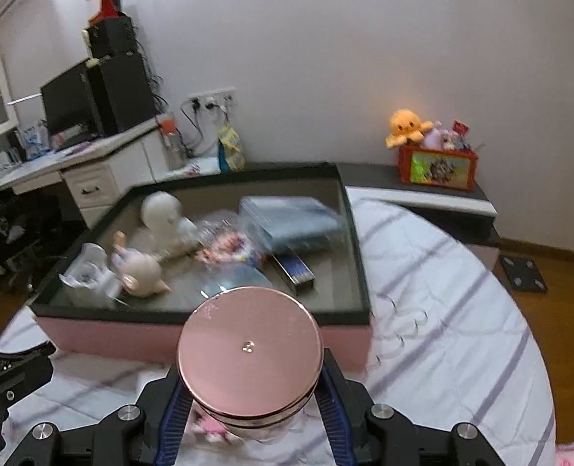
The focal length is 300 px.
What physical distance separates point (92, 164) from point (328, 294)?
1.176 metres

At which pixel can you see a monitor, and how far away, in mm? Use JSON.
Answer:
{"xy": [73, 102], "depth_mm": 1265}

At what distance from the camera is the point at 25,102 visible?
1.480 meters

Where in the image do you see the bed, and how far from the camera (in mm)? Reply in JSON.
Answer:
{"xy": [430, 317], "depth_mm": 219}

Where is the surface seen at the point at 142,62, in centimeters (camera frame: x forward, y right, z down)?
(118.9, -66.1, -87.0)

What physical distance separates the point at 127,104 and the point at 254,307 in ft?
4.664

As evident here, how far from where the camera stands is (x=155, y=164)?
1.328 metres

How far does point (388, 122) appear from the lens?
1252mm

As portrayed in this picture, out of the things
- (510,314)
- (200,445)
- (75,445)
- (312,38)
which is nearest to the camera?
(75,445)

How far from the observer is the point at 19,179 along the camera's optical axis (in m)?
1.134

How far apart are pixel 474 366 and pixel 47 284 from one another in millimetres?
371

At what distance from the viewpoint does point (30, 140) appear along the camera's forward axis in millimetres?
1594

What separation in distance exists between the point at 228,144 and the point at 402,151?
0.741 m

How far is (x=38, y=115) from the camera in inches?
60.23

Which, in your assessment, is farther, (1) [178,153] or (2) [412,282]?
(1) [178,153]

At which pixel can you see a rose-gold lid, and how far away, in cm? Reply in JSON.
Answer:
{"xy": [252, 349], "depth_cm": 8.6}

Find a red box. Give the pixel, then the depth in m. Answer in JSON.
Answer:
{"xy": [438, 166], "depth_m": 1.091}

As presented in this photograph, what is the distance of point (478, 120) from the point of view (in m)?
1.122

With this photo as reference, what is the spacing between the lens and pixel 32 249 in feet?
4.811

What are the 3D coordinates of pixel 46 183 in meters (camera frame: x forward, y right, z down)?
(1.112, -1.140, -0.298)

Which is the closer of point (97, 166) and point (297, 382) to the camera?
point (297, 382)
